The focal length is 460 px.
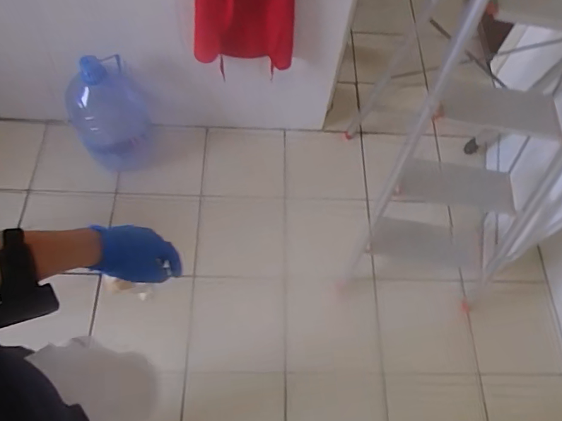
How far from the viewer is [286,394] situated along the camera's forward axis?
1.49 metres

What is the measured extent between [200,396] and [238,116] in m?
1.09

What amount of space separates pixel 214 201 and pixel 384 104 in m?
0.77

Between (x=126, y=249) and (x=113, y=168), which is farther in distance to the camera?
(x=113, y=168)

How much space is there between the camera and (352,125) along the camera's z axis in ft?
6.44

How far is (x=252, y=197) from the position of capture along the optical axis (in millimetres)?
1854

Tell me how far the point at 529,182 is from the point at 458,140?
0.80 metres

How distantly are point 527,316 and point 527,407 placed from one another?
0.31 meters

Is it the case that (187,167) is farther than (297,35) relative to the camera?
Yes

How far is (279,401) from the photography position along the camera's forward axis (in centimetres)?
147.6

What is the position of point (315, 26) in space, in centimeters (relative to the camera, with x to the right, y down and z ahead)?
(11.9, -63.4, 159.0)

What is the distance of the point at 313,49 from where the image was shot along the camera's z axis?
1.66 meters

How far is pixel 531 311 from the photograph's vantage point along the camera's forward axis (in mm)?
1640

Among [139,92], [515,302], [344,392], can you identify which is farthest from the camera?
[139,92]

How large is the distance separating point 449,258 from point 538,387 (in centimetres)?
51.0

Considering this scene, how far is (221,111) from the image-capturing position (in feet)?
6.25

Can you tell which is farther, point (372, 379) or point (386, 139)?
point (386, 139)

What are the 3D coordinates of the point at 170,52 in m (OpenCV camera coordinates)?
(-0.394, -0.564, 1.653)

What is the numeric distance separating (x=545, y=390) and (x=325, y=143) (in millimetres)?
1189

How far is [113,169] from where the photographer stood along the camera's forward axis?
1.81m

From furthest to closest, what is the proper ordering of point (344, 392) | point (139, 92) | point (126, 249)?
point (139, 92) > point (344, 392) > point (126, 249)

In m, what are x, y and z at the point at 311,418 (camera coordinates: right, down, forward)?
(0.095, 0.651, 1.446)

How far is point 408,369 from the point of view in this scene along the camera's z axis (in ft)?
4.91
